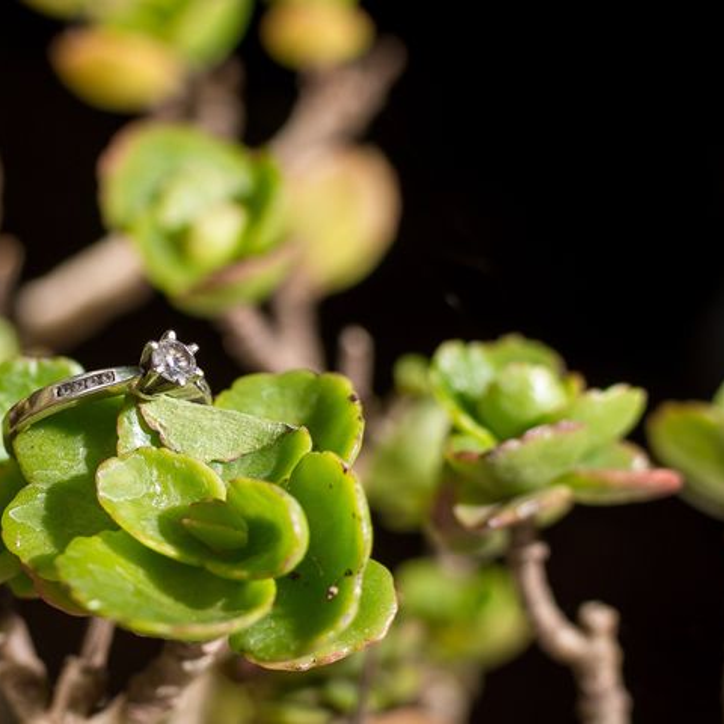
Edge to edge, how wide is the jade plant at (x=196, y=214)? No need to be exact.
3 centimeters.
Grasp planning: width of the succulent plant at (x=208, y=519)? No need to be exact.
3 centimeters.
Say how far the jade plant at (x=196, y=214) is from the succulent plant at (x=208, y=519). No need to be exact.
9 centimeters.
